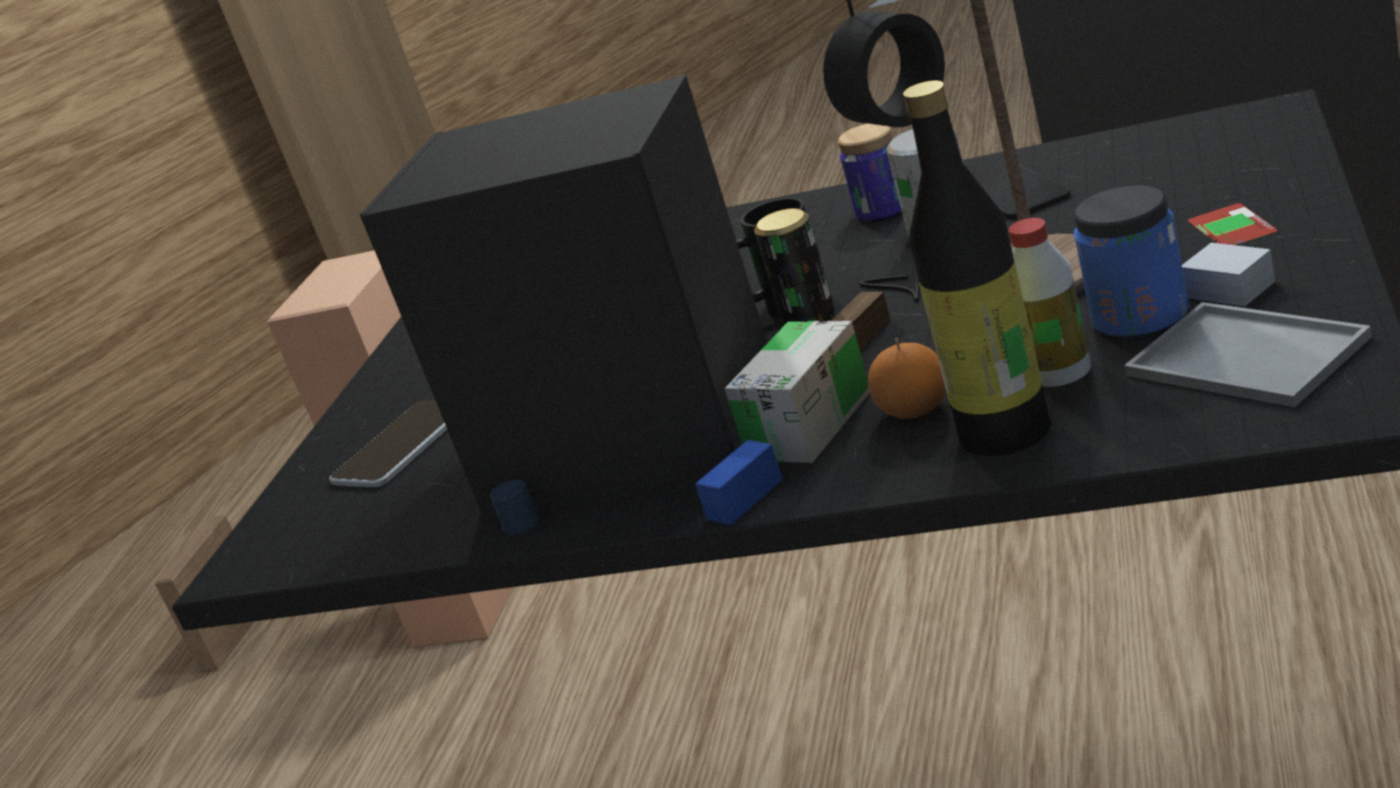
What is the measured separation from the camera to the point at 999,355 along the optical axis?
4.208 feet

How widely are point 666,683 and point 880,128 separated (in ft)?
3.66

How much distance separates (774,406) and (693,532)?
12.8 cm

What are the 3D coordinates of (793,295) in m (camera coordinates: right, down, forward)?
(0.089, -0.093, 1.557)

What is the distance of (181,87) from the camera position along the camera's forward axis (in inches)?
148.28

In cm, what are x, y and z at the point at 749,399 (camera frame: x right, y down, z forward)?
(4.2, 0.5, 139.8)

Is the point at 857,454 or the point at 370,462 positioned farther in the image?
the point at 370,462

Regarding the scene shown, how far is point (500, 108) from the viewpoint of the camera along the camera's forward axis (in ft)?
14.88

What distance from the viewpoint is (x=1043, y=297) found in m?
1.36

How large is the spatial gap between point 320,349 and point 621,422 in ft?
4.39

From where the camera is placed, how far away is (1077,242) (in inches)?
55.91

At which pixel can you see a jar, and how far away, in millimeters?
(869, 172), 1807 millimeters

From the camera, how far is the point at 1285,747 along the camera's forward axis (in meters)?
2.09

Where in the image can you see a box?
(800,389)

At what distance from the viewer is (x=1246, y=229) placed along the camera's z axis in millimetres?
1553

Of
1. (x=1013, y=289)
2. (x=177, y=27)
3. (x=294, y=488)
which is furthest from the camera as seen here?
(x=177, y=27)

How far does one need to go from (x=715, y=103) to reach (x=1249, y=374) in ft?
13.32

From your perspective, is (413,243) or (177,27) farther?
(177,27)

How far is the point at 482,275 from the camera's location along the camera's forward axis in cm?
137.3
